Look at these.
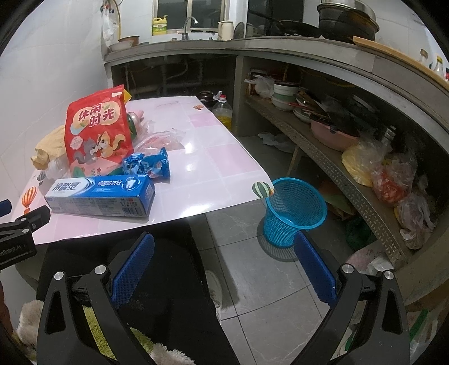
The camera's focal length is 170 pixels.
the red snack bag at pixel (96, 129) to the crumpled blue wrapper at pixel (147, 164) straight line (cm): 12.7
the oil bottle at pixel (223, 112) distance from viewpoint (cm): 120.2
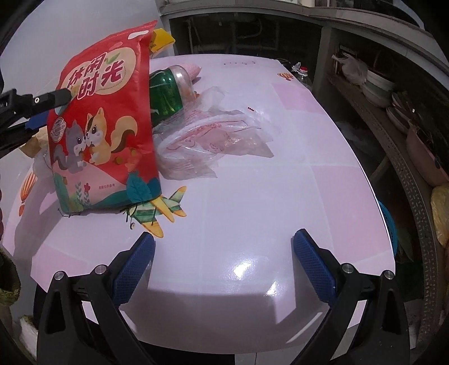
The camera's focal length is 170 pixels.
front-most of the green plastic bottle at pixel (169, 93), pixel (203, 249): pixel (203, 249)
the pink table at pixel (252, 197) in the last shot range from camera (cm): 13.5
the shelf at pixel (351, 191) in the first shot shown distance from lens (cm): 46.2
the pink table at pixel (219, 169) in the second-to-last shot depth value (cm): 28.5
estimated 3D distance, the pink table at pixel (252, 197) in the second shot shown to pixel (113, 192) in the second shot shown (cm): 11.2
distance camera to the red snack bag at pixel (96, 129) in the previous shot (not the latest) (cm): 23.2
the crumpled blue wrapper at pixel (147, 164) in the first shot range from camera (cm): 24.0
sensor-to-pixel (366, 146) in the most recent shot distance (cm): 76.4
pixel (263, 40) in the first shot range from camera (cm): 58.4
